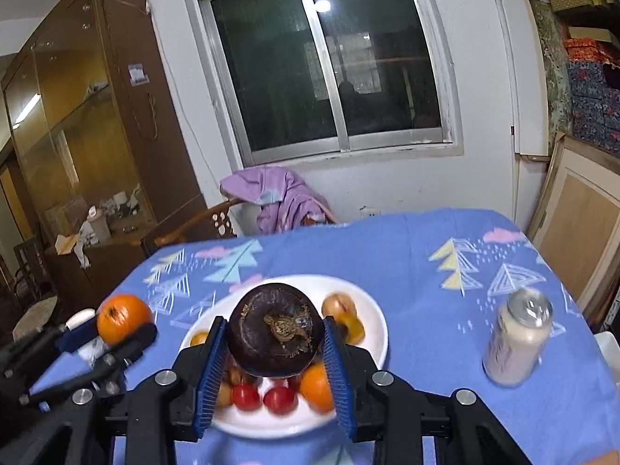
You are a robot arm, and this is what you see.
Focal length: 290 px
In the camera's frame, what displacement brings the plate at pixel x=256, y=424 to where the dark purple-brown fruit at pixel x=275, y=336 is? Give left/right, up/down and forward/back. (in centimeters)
right by 1.9 / up by 14.3 / back by 14.5

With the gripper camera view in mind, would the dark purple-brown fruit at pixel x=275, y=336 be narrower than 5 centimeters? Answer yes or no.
yes

